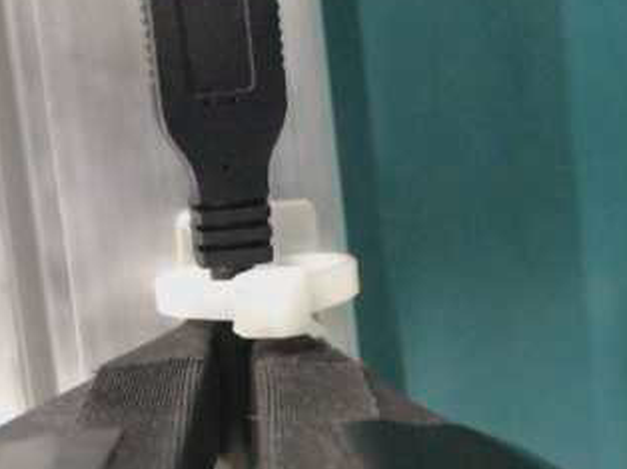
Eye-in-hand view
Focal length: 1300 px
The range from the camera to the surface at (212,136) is 6.1 in.
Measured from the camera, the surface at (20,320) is 7.6 in away.
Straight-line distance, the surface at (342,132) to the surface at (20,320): 2.5 in.
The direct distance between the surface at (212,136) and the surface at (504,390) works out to 3.6 in.
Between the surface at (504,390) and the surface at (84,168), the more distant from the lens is the surface at (504,390).
